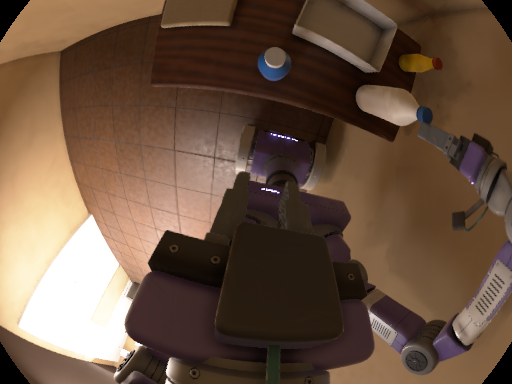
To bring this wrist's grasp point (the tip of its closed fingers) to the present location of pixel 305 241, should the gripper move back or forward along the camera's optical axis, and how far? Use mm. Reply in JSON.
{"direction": "back", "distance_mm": 105}

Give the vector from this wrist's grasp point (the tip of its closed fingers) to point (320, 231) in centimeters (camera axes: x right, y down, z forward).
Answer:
(18.7, 12.1, 34.9)

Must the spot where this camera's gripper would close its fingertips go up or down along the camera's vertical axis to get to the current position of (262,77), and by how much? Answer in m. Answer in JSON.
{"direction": "up", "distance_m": 0.312}

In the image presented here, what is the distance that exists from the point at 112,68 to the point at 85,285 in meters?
3.403

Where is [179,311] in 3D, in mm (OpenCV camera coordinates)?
(-24, 38, 44)

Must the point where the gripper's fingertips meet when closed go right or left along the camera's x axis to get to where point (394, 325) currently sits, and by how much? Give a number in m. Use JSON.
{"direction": "right", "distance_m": 0.273}

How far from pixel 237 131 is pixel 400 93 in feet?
3.861

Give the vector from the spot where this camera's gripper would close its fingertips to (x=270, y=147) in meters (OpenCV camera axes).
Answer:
(0.076, -0.257, 0.857)

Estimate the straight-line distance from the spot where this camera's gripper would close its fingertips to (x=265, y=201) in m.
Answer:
0.343

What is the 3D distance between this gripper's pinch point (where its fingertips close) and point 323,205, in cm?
42.1

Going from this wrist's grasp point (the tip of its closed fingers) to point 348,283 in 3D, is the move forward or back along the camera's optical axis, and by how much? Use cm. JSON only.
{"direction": "back", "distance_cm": 9.3}

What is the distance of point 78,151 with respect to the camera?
1471mm

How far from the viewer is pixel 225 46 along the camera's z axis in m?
0.373

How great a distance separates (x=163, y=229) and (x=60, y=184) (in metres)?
1.821

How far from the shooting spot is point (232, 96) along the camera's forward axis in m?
1.154

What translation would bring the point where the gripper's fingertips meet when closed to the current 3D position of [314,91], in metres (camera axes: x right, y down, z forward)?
(0.155, -0.280, 0.269)

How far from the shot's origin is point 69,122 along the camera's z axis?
4.075 ft

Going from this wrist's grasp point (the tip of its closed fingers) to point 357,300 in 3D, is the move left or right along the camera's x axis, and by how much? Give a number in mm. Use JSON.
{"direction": "right", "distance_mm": 35}

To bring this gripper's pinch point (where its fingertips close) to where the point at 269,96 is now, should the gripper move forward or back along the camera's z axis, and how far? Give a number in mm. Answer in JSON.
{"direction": "forward", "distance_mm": 293}

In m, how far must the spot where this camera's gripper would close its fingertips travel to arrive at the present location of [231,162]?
1.333
